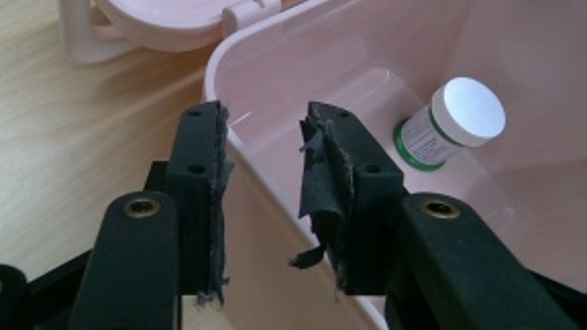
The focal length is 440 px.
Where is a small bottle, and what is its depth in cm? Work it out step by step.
Pixel: (457, 123)
Edge pixels: (397, 150), (495, 96)
Size in the image = √((495 − 397)² + (150 − 96)²) = 112 px
Physical size ≈ 6.6 cm
Depth = focal length × physical size / size in the image = 440 × 6.6 / 112 = 25.9 cm
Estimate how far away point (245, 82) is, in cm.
17.6
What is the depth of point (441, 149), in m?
0.272
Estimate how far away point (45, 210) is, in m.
0.223
